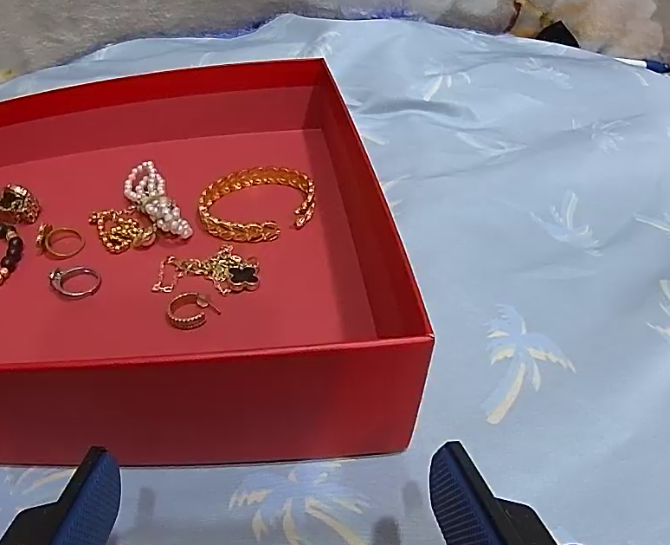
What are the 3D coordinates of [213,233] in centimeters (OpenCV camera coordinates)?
(-5.6, -1.9, 24.6)

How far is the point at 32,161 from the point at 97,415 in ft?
0.846

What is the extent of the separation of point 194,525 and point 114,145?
264 mm

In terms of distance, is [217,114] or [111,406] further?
[217,114]

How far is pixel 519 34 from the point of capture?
0.478 metres

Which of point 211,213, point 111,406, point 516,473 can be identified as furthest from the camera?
point 211,213

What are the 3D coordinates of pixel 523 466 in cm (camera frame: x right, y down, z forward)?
(6.1, 5.9, 15.4)

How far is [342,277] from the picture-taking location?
8.78 inches

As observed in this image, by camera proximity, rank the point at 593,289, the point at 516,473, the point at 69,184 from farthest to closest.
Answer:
1. the point at 69,184
2. the point at 593,289
3. the point at 516,473

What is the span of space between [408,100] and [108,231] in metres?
0.220

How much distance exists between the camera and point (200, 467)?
151 millimetres

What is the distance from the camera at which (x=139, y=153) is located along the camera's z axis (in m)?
0.315

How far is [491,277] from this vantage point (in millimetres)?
227

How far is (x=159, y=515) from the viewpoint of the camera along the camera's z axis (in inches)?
5.42

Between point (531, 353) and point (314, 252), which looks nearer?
point (531, 353)

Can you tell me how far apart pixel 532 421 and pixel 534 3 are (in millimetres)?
439

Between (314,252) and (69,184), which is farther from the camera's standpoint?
(69,184)

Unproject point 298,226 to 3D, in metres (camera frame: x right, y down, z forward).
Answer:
(-0.017, -0.022, 0.251)

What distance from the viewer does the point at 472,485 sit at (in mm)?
92

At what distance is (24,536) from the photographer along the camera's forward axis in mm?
70

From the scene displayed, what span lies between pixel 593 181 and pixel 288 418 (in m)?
0.247

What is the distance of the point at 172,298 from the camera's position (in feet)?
0.683

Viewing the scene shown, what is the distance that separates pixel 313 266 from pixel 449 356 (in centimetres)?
7.1
